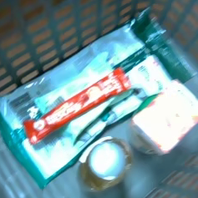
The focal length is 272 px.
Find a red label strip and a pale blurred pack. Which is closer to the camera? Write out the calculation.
Red label strip: pixel (76, 107), depth ≈ 36.3 cm
Pale blurred pack: pixel (172, 117), depth ≈ 30.4 cm
Depths: 30.4 < 36.3
Answer: pale blurred pack
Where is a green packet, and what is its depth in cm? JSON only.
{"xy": [100, 69], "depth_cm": 39.4}
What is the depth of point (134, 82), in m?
0.42
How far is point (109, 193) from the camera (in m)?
0.37
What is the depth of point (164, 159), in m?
0.39
